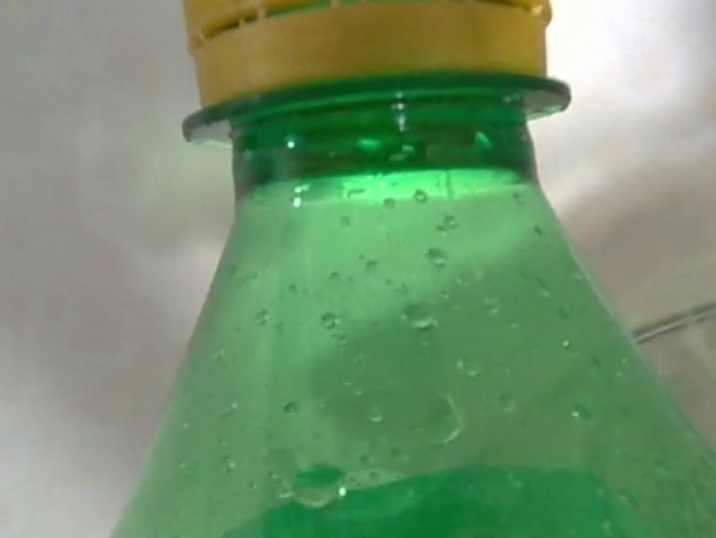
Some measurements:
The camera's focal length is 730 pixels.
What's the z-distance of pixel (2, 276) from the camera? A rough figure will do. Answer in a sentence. Seen from the camera, pixel (2, 276) lies at a depth of 15 in.
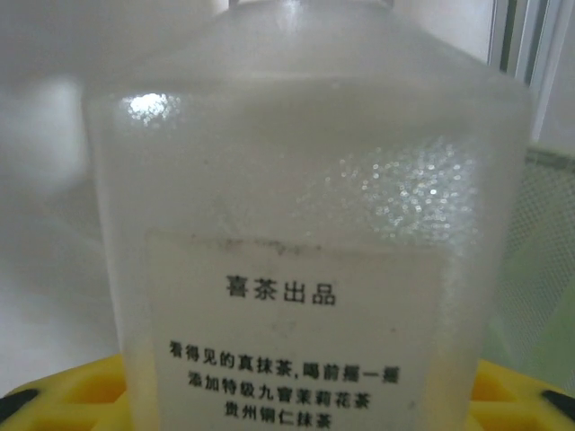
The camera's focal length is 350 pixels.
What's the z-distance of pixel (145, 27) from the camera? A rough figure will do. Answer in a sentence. Seen from the camera, pixel (145, 27) lies at a depth of 9 in.
